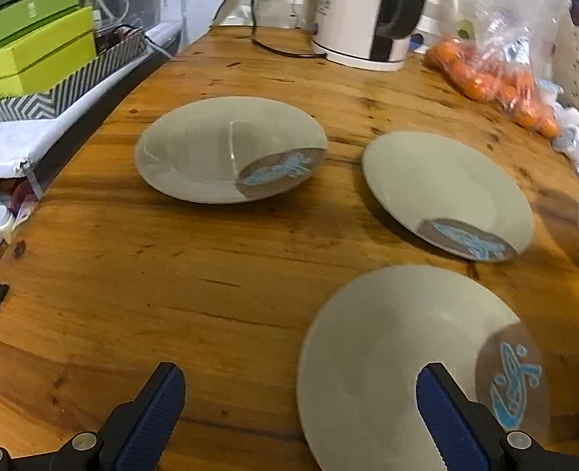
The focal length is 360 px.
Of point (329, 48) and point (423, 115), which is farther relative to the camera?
point (329, 48)

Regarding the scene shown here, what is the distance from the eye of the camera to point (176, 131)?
0.282 m

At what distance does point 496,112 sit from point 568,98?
339 mm

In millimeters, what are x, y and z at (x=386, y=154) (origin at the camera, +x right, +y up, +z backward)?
(79, 67, -279)

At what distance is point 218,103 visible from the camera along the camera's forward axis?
312 millimetres

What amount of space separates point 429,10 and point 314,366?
60.5cm

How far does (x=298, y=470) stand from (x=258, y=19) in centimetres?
66.3

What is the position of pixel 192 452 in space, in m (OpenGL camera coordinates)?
(-0.047, -0.100, -0.139)

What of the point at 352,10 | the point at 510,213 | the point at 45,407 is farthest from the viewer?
the point at 352,10

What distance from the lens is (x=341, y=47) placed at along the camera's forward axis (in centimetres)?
44.2

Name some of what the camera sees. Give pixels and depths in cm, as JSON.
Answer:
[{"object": "round table", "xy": [196, 291], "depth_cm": 19.9}]

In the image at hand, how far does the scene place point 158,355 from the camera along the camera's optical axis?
0.170 meters

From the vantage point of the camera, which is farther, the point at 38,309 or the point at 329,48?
the point at 329,48

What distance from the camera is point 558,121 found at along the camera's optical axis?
40.3 cm

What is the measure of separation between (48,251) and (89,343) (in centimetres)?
8.6

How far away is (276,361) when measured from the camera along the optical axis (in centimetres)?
17.4

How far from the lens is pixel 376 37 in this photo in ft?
1.367

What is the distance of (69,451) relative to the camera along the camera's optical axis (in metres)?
0.059
